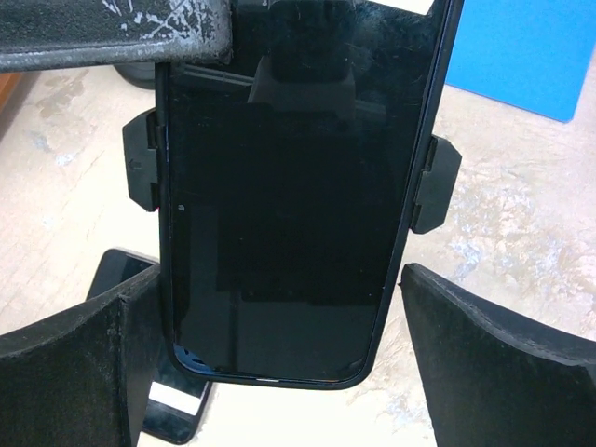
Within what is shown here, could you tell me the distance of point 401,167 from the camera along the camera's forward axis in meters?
0.12

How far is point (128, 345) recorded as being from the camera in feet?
0.35

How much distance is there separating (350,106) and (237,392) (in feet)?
1.11

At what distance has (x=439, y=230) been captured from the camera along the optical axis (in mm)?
401

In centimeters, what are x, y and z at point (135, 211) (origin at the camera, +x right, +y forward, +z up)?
(-17.0, 41.9, 1.2)

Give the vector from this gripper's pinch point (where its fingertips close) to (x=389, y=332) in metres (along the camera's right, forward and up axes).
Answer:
(0.091, 0.234, -0.086)

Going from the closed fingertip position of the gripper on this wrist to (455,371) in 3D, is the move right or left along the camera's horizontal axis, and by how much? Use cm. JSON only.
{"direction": "right", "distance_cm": 4.4}

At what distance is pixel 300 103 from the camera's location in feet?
0.35

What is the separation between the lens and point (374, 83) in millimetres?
107

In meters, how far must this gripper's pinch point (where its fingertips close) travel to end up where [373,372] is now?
0.27

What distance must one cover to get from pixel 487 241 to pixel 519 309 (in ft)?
0.23

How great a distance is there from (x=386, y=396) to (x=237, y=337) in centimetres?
28.3

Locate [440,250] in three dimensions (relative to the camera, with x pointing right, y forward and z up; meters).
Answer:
(0.138, 0.397, -0.027)

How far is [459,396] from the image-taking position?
9.9 cm

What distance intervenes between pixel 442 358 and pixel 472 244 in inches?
12.44

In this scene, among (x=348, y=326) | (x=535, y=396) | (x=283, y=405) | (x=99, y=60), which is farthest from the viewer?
(x=283, y=405)

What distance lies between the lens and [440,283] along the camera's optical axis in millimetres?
119

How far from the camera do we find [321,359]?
0.468ft

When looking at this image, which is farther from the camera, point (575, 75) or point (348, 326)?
point (575, 75)

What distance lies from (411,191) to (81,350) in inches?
3.67

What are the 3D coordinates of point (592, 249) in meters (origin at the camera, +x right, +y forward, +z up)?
(0.284, 0.391, -0.025)

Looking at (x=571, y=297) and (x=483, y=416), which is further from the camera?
(x=571, y=297)

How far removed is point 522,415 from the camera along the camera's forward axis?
73mm

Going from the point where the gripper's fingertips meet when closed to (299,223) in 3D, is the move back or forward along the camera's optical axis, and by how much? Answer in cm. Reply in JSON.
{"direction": "back", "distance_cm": 2.7}

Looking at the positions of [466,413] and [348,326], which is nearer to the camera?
[466,413]

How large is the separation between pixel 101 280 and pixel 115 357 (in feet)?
1.10

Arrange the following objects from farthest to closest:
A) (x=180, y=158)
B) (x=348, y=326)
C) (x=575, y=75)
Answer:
(x=575, y=75) > (x=348, y=326) > (x=180, y=158)
